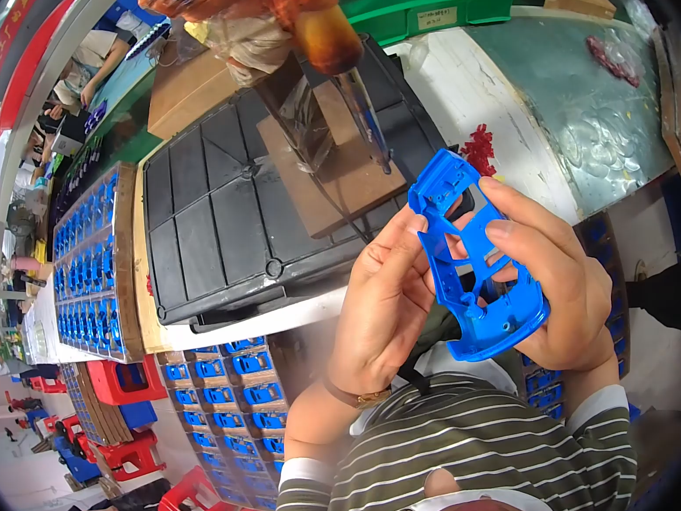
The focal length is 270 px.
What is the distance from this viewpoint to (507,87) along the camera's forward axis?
0.295 metres

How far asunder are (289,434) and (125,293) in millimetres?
441

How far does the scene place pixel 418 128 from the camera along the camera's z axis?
0.800 ft

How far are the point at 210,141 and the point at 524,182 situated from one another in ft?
1.396

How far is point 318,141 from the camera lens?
205mm

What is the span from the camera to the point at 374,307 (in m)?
0.169

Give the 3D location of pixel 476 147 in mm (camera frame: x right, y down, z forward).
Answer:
(183, -142, 306)

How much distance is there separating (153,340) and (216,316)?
26.1 cm

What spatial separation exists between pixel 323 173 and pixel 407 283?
129mm

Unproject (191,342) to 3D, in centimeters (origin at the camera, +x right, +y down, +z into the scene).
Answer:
(-26.2, 15.7, 40.8)

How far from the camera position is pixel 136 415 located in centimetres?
123.9

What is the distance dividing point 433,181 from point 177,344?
0.491 metres

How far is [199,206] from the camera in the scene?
0.302m

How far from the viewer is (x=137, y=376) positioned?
1420mm

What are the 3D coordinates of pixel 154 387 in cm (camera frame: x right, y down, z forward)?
(-107.8, 78.7, 115.4)

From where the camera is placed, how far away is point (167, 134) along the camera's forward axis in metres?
0.411

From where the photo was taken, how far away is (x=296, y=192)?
0.250 meters
